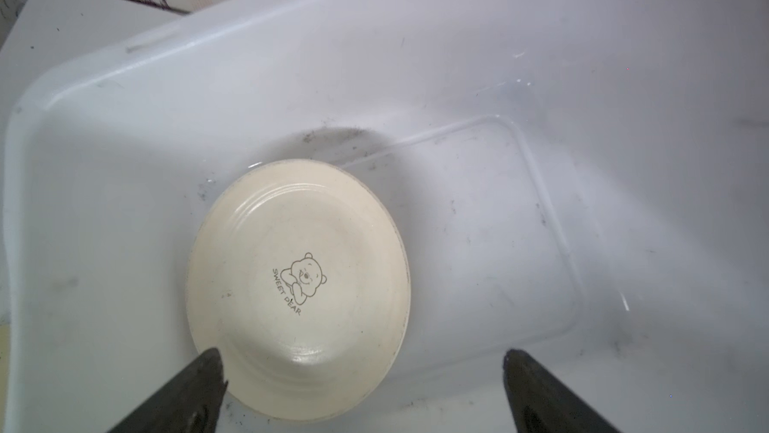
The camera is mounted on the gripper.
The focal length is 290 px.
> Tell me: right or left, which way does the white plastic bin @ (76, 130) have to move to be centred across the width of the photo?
right
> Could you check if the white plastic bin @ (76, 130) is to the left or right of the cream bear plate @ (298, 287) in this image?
left
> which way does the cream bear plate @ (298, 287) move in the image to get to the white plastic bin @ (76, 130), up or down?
up
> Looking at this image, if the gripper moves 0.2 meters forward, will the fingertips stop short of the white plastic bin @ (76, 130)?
no
